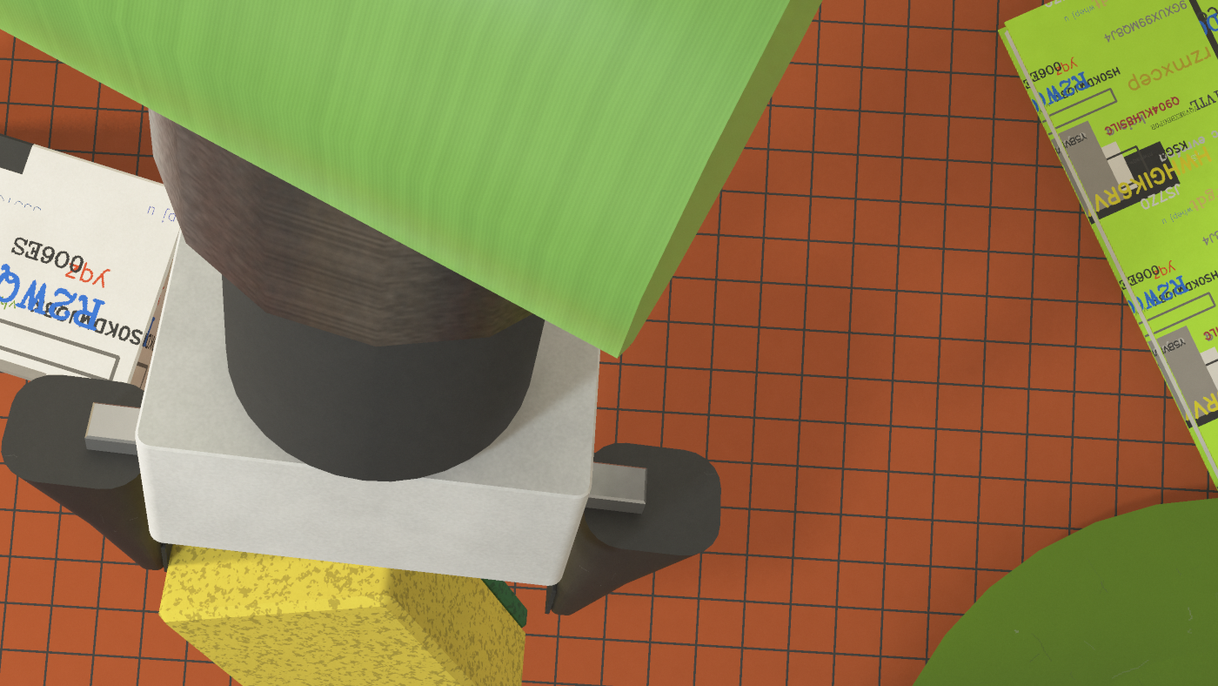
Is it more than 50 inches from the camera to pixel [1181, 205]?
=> No.
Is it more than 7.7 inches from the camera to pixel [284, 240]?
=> Yes.
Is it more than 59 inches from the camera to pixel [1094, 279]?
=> No.
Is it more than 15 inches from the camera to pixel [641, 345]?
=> Yes.
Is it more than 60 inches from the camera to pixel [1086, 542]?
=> No.
